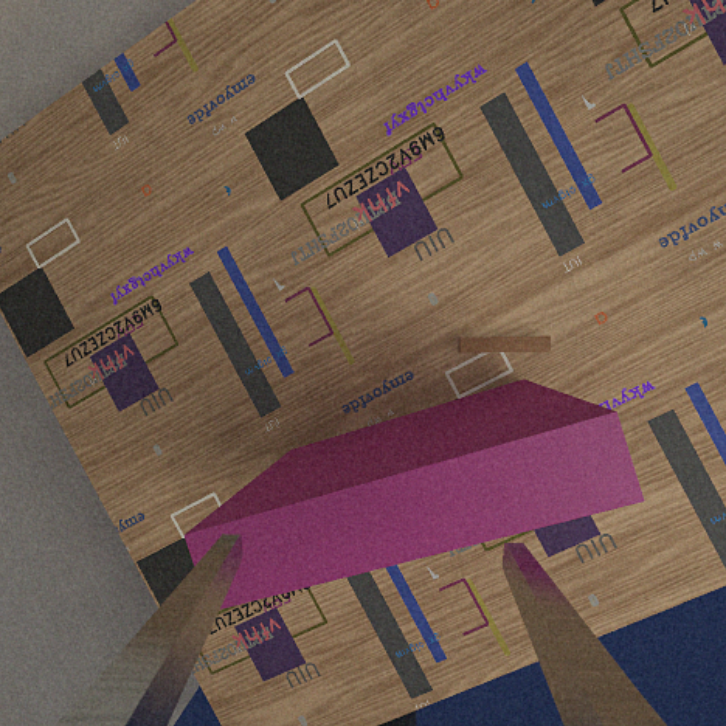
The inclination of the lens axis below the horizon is 81 deg.
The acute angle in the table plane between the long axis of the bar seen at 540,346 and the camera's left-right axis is 1 deg.
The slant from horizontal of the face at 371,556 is 0 deg.
